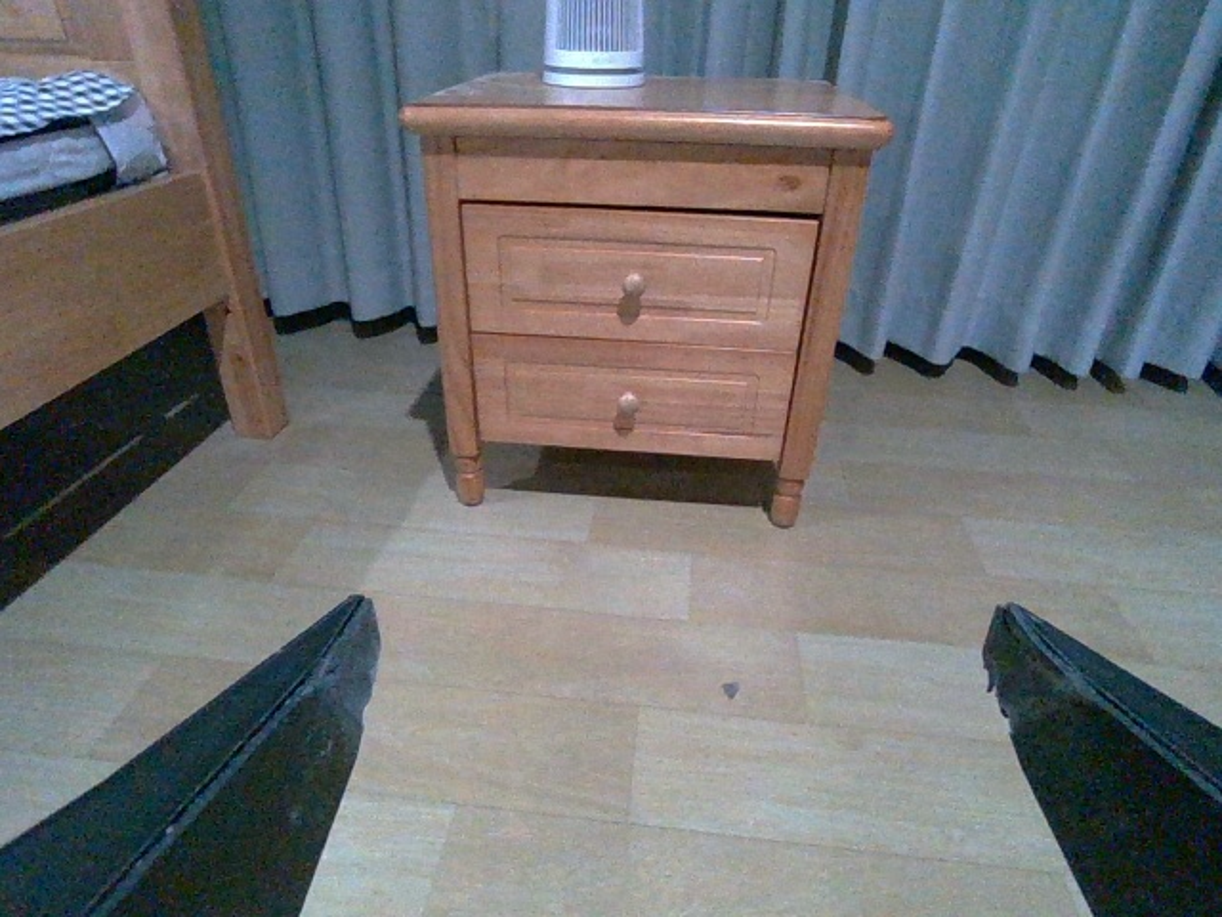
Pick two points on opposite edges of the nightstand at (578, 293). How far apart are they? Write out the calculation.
Physical span ≈ 42.8 cm
Edges: (436, 286), (841, 307)
Span in the image = √((841 − 436)² + (307 − 286)²) = 406 px
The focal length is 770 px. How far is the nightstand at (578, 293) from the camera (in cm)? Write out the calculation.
Distance = focal length × physical span ÷ span in the image = 770 × 42.8 ÷ 406 = 81.2 cm
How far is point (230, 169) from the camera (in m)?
0.961
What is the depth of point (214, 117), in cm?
92.0
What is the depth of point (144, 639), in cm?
79.7
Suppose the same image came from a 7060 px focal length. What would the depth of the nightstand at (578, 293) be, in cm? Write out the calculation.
Distance = focal length × physical span ÷ span in the image = 7060 × 42.8 ÷ 406 = 744.3 cm
